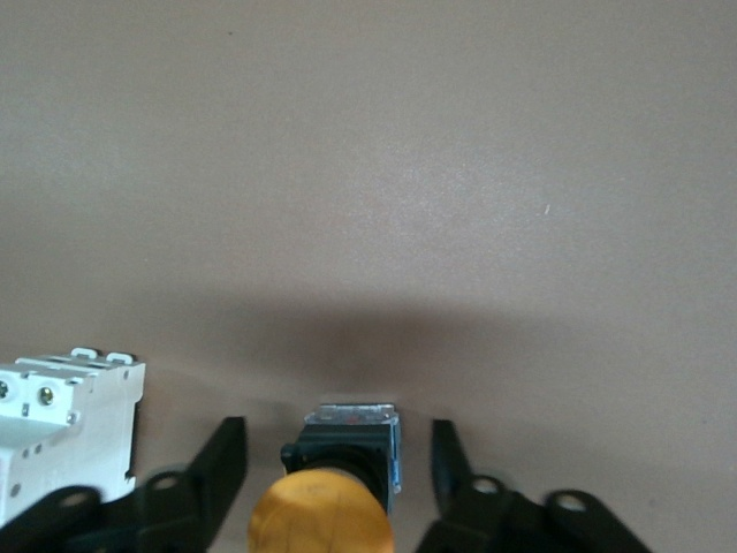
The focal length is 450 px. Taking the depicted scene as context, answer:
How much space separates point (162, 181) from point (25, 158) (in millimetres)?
67

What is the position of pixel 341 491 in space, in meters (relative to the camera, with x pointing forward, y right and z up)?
(0.114, -0.008, -0.055)

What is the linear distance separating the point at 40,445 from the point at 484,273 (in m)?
0.170

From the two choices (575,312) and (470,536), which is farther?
(575,312)

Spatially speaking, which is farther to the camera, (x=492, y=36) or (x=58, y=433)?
(x=492, y=36)

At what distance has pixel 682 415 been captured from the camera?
17.6 centimetres

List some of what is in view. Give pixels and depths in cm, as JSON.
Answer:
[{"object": "yellow button", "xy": [323, 519], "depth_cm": 11.2}]

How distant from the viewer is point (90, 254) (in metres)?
0.199

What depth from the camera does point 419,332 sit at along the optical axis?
0.185 meters

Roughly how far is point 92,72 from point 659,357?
0.887ft

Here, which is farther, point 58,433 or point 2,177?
point 2,177

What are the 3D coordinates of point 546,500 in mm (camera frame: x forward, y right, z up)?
(106, 42, -53)

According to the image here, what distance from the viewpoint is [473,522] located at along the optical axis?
0.318 feet

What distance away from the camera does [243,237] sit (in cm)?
19.2

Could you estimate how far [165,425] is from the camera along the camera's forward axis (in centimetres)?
19.8

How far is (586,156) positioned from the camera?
177mm

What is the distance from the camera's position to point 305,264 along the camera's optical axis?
190 millimetres

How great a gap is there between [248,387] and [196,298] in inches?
1.77
